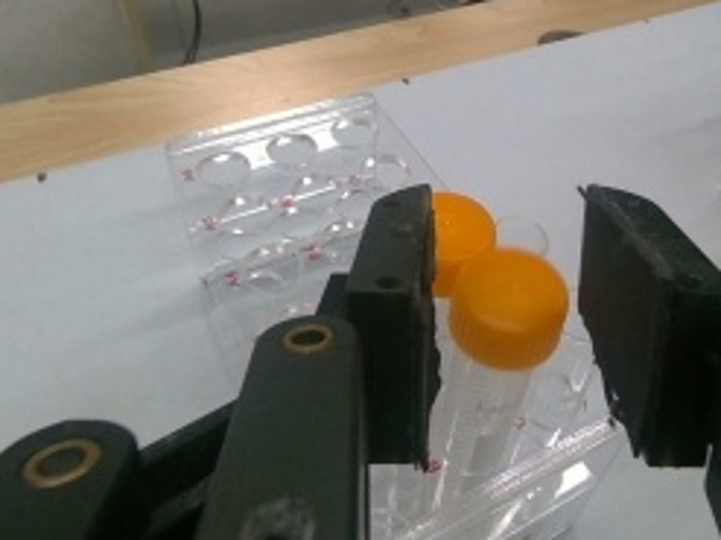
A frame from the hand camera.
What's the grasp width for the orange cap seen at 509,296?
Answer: Maybe 0.7 inches.
